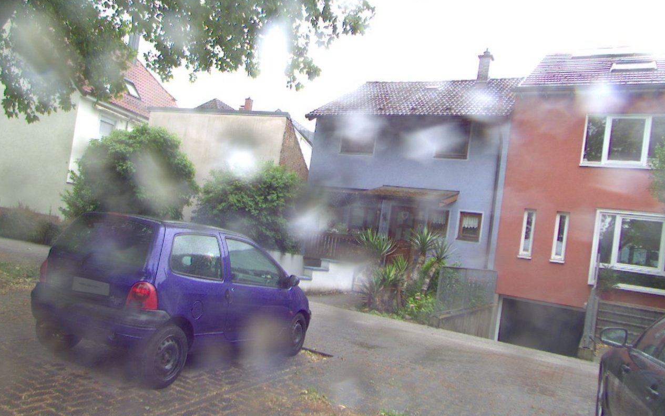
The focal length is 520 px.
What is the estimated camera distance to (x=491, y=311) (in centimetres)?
1522

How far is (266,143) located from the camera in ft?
70.2

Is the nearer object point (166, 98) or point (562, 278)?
point (562, 278)

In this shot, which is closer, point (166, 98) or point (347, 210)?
point (347, 210)

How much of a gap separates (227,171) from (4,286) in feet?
47.6

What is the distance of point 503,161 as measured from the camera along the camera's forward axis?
1671cm

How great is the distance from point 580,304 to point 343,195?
359 inches

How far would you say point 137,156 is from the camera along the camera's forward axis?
56.9 feet

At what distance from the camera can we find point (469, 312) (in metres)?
12.7

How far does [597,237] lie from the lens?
597 inches

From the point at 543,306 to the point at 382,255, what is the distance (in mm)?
6325

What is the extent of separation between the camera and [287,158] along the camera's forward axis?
21683mm

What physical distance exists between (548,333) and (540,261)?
6.85ft

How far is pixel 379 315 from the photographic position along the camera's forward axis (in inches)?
440

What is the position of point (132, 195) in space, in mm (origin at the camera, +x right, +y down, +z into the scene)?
(-6918, -417, 17469)

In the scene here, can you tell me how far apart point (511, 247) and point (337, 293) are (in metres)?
5.60

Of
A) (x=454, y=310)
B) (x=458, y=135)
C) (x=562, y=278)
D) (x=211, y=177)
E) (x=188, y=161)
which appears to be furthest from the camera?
(x=211, y=177)

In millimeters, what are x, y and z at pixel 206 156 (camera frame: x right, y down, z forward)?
(-5501, -2141, 22342)

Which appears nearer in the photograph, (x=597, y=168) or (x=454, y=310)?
(x=454, y=310)

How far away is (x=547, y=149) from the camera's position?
16187 mm

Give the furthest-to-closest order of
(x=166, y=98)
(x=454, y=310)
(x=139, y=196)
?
(x=166, y=98) > (x=139, y=196) > (x=454, y=310)

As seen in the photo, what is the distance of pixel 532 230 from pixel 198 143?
1395 centimetres

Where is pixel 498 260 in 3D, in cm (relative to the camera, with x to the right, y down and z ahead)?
(508, 157, 1638)
